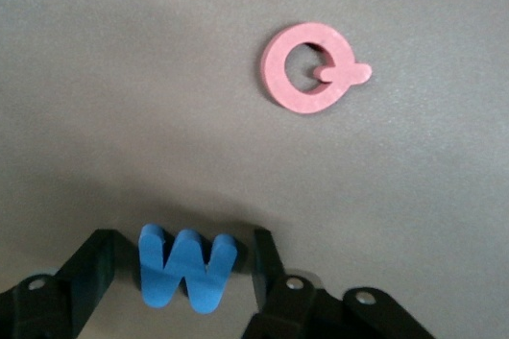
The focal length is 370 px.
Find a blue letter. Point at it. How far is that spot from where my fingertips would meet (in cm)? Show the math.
Where the fingertips would meet: pixel (182, 257), depth ≈ 16.4 cm
Blue letter: pixel (160, 278), depth ≈ 14.5 cm
Ahead = object depth - fingertip depth = 14.5 - 16.4 = -1.9 cm
Right of the fingertips ≈ -0.7 cm
Down from the fingertips ≈ 0.1 cm
Straight-line distance = sqrt(ahead^2 + right^2 + down^2) = sqrt((-1.9)^2 + (-0.7)^2 + 0.1^2) = 2.0 cm
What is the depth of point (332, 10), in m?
0.138
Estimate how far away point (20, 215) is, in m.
0.148
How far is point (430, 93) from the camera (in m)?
0.144
